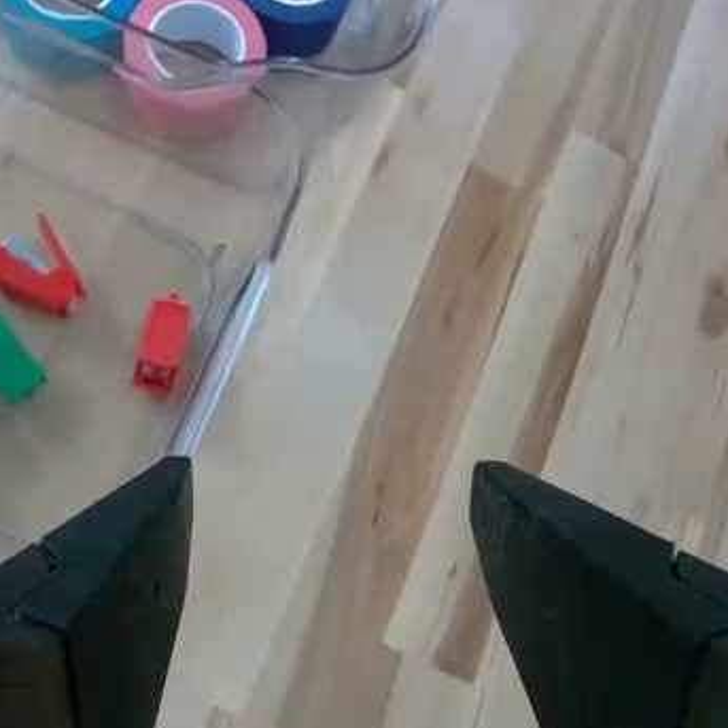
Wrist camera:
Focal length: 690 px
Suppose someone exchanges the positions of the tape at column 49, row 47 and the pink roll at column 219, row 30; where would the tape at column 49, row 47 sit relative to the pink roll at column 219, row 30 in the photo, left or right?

right

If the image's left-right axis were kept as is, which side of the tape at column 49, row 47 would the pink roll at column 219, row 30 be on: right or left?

right

